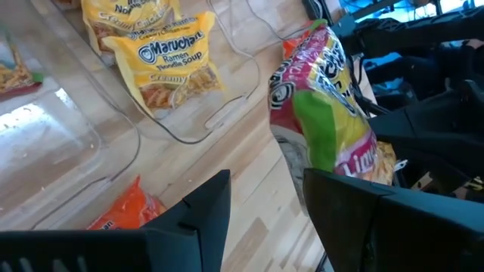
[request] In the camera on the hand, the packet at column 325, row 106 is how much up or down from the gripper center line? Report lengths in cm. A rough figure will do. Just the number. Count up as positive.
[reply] 3
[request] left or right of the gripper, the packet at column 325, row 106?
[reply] right
